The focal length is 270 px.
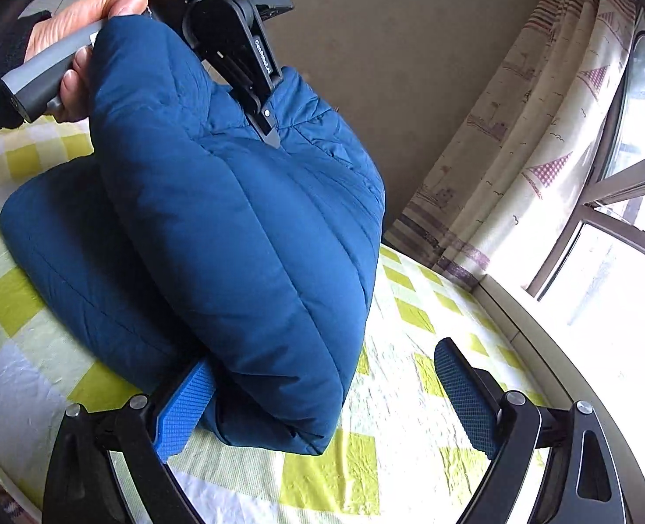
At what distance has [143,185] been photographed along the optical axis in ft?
0.220

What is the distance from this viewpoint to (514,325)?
17.72 inches

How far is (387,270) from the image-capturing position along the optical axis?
44.1 centimetres

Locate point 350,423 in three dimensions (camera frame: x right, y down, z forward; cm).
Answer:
(1.7, 10.2, 14.9)

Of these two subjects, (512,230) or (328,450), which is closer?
(328,450)

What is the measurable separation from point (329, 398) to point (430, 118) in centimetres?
131.5

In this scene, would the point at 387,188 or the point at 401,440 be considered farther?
the point at 387,188

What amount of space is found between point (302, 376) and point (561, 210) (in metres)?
1.097

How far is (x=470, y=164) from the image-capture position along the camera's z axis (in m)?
0.846

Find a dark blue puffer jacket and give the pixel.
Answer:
(227,226)

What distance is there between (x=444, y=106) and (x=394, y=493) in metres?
1.377

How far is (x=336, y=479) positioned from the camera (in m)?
0.109

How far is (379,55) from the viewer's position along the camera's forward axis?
3.158ft

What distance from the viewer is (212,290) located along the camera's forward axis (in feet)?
0.246

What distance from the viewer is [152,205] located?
0.069 m

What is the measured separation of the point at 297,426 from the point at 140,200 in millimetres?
94

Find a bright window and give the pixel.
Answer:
(617, 287)

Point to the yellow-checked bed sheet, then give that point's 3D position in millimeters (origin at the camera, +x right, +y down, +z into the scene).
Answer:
(376, 440), at (33, 114, 142)

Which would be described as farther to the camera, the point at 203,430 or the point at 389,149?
the point at 389,149

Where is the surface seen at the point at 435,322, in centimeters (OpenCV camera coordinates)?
(15.4, 8.3, 34.2)
